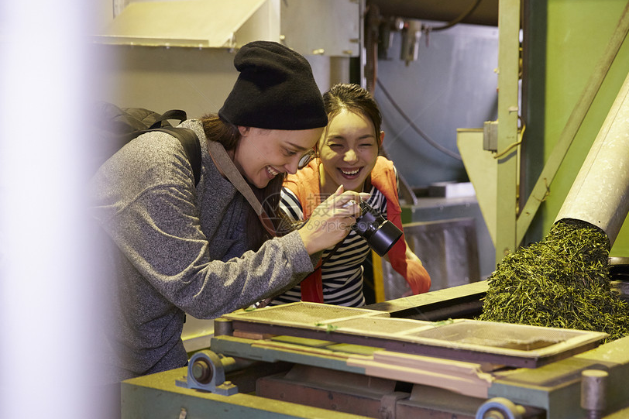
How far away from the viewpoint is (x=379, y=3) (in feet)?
12.7

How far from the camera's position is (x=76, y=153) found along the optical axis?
1207 mm

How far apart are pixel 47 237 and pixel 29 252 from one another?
4cm

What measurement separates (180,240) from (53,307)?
0.80ft

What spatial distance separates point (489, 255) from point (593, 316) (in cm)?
341

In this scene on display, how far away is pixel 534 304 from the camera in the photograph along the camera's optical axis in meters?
1.23

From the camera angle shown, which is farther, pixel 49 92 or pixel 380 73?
pixel 380 73

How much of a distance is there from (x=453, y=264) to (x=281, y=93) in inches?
124

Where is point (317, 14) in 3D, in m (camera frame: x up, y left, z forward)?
(0.81, -0.01, 3.09)

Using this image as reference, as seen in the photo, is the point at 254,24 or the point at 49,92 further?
the point at 254,24

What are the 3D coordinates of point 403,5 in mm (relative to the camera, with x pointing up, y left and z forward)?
(1074, -472, 3916)

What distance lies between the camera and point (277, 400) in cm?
102

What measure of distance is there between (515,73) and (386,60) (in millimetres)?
1898

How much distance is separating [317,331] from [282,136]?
0.44 m

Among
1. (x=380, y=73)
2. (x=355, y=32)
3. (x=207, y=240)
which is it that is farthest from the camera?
(x=380, y=73)

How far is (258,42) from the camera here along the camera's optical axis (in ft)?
4.37

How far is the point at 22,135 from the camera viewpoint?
105cm

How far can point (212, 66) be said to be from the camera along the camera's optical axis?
269cm

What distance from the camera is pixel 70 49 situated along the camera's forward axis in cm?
114

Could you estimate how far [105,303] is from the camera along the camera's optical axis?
1278 mm

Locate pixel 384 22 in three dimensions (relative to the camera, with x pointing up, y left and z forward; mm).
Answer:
(1033, -387, 4096)

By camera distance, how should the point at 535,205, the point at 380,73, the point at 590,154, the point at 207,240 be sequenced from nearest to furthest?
the point at 207,240 → the point at 590,154 → the point at 535,205 → the point at 380,73

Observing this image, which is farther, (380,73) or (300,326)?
(380,73)
